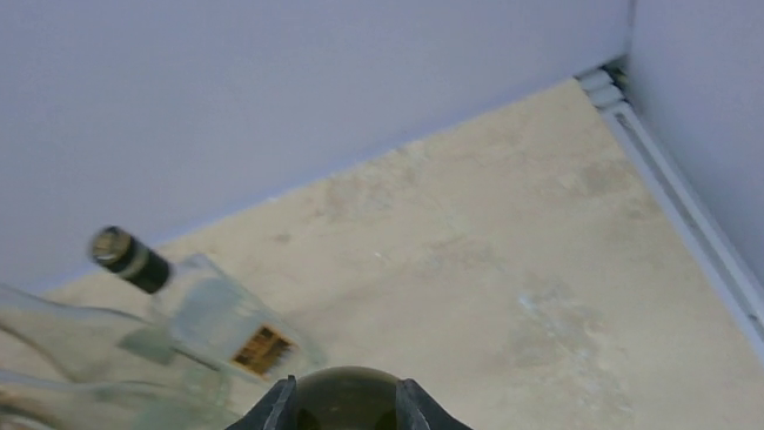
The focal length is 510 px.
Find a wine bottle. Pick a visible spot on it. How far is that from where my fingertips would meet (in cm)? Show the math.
Where the fingertips would meet: at (347, 386), depth ≈ 14.6 cm
Wine bottle: at (230, 333), depth ≈ 41.5 cm
Forward = object depth - fingertip depth = 41.5 - 14.6 = 26.9 cm
Right of the fingertips ≈ -9.9 cm
Down from the fingertips ≈ 2.3 cm
Total distance = √(forward² + right² + down²) = √(26.9² + (-9.9)² + 2.3²) = 28.8 cm
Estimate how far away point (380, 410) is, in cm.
11.2
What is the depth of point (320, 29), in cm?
51.2
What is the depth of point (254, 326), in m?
0.431
